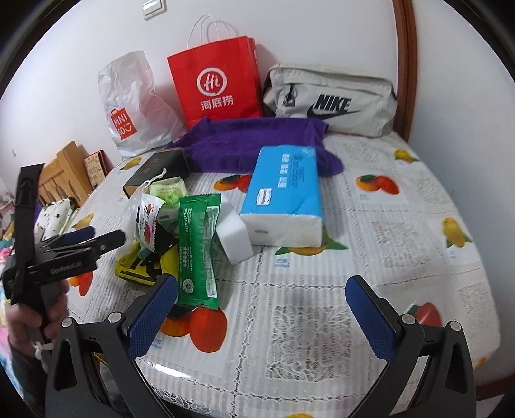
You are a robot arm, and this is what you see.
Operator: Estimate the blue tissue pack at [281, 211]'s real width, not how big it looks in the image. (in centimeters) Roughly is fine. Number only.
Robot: 8
